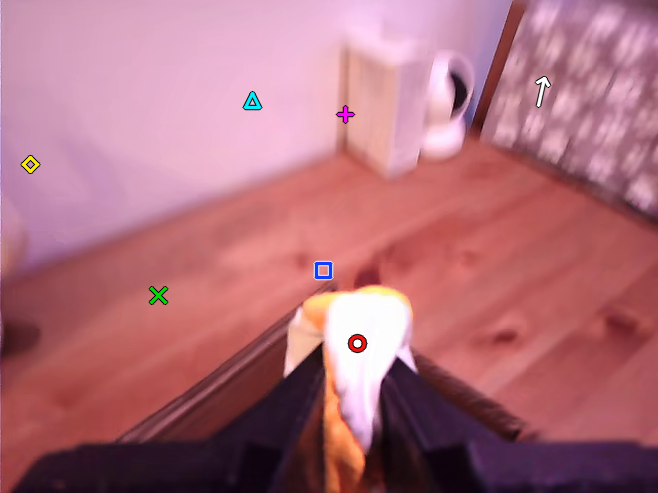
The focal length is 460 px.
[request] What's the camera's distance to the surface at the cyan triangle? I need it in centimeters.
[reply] 51 cm
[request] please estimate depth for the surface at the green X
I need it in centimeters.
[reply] 45 cm
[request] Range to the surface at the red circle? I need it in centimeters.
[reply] 11 cm
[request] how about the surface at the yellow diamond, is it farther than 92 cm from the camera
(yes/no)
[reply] no
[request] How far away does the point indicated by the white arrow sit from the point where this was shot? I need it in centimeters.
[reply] 57 cm
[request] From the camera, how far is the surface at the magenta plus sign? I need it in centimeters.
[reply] 60 cm
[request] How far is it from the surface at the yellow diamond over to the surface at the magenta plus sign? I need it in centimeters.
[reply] 35 cm
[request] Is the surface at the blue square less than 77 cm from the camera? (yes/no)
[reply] yes
